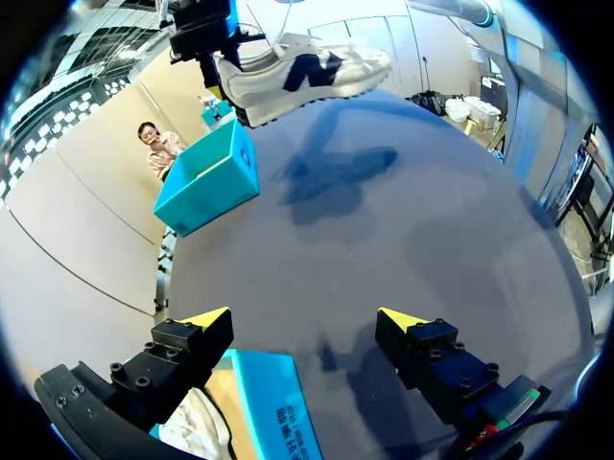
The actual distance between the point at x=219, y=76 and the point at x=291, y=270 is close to 355 millimeters.
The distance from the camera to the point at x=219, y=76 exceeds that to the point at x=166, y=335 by 144 millimeters.
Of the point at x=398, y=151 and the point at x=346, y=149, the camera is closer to the point at x=398, y=151.
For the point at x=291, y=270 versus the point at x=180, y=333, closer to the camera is the point at x=180, y=333.
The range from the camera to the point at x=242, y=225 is 495 millimeters.
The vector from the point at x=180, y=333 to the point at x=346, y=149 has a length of 564 millimeters.
